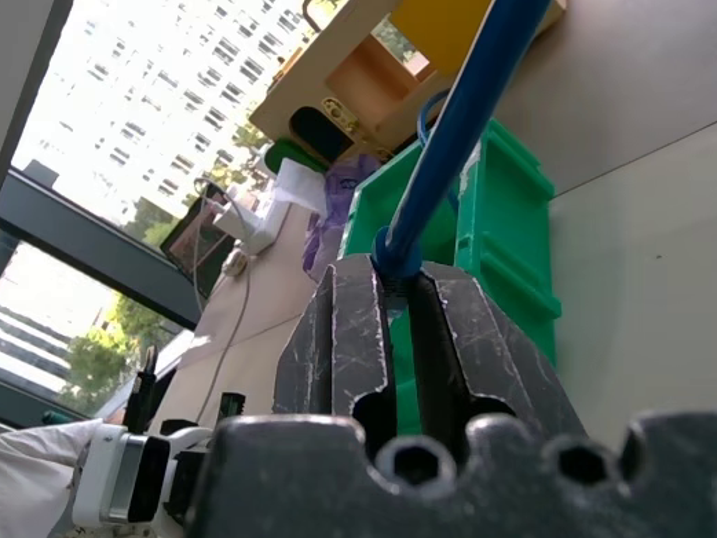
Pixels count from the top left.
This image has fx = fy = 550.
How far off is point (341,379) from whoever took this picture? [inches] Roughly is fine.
3in

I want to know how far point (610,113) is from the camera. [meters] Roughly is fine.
0.34m

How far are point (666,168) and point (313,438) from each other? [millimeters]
285mm

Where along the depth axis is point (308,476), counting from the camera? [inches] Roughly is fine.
2in

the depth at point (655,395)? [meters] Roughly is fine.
0.22m

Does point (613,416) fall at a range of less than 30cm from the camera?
Yes

